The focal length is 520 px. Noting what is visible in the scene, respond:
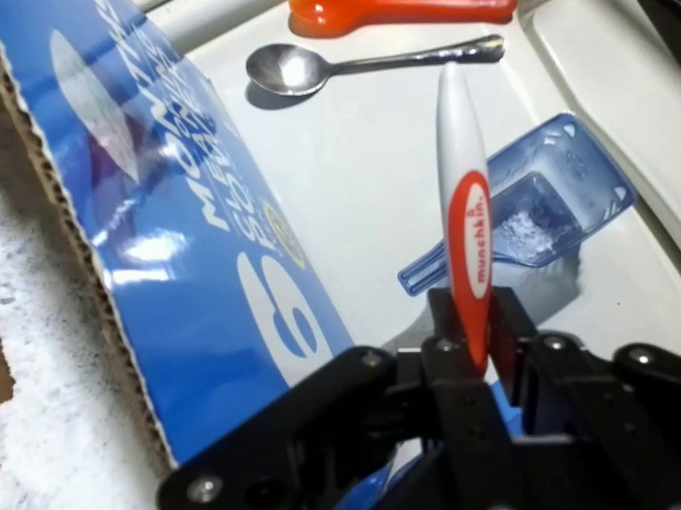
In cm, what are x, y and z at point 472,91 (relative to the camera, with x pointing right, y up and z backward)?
(9.2, 11.5, -36.0)

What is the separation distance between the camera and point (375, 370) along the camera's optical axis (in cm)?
11.4

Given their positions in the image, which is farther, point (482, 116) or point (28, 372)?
point (482, 116)

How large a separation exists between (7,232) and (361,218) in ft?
0.677

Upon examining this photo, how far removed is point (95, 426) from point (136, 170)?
0.566ft

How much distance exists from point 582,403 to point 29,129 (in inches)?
5.12

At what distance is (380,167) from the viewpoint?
1.200 ft

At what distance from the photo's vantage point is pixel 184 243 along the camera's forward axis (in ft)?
0.555

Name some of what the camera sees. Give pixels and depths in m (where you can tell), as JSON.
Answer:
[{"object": "orange spoon", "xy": [403, 10]}, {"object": "clear blue scoop", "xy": [563, 167]}, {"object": "metal spoon", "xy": [286, 69], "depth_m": 0.375}]

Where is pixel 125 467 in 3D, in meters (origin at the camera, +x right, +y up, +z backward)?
(-0.108, -0.108, -0.272)

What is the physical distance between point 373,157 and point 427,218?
59mm

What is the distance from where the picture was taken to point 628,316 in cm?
32.3

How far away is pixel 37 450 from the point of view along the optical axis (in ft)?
0.874

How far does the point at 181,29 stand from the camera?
1.333 ft

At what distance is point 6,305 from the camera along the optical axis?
0.966ft

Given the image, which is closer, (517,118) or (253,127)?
(517,118)

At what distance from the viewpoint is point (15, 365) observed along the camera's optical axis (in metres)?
0.285

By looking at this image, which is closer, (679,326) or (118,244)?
(118,244)
